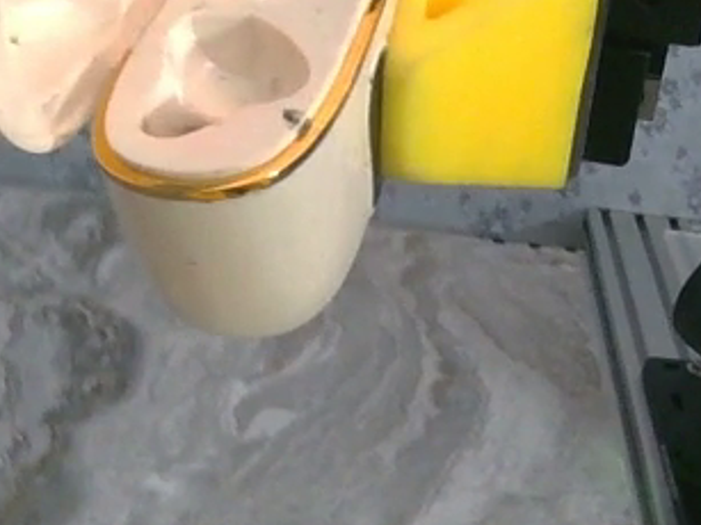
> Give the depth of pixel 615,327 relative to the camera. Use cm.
60.2 cm
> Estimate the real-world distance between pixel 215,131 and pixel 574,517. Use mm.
427 mm
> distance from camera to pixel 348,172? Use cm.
9.2 cm
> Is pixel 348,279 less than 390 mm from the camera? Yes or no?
No
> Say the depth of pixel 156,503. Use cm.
45.2 cm
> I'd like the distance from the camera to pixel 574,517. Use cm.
46.2 cm
